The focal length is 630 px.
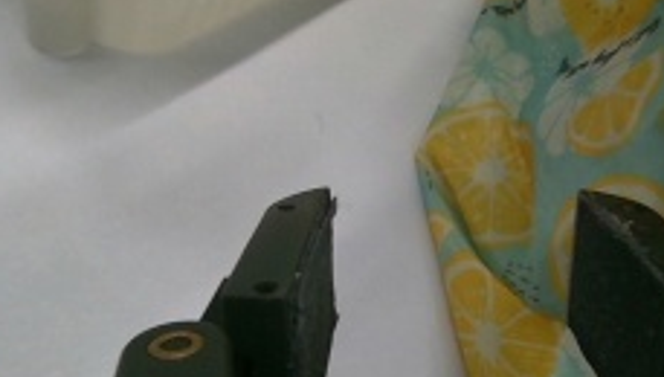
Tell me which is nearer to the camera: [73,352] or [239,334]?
[239,334]

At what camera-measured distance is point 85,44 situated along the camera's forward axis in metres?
0.180

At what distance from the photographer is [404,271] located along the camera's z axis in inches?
7.47

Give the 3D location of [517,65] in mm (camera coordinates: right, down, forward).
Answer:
(63, -41, 210)

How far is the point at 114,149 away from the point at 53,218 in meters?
0.025

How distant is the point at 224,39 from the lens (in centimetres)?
20.1

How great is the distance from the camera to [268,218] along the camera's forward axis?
0.100 m

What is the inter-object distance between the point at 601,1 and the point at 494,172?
59 millimetres

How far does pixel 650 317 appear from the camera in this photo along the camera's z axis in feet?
0.251

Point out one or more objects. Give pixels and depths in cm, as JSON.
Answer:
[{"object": "bag", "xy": [503, 349], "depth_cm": 17.1}]

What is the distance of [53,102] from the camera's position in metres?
0.175

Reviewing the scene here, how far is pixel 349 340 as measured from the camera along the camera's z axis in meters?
0.175

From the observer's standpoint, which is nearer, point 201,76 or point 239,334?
point 239,334

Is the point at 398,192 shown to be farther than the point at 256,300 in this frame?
Yes

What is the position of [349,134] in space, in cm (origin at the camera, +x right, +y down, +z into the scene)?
(0.6, -1.7, 20.3)

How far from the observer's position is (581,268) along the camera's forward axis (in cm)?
10.4

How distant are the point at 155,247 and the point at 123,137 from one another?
0.107ft
